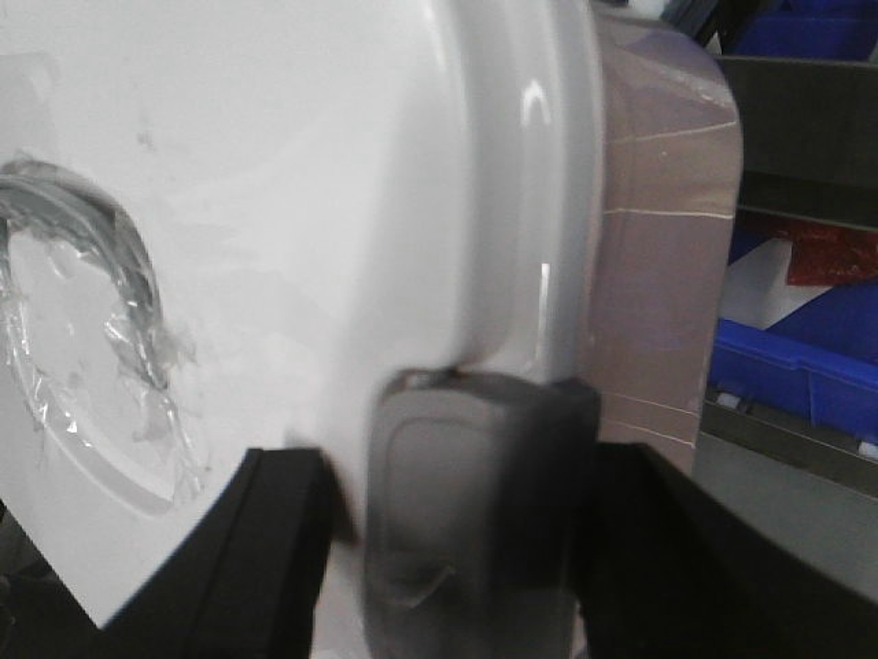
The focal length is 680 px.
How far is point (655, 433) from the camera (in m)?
0.182
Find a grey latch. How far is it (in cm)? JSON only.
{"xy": [467, 481], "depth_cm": 8.5}
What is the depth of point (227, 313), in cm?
12.8
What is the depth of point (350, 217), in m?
0.101
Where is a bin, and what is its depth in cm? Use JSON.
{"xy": [247, 165], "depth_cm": 11.1}
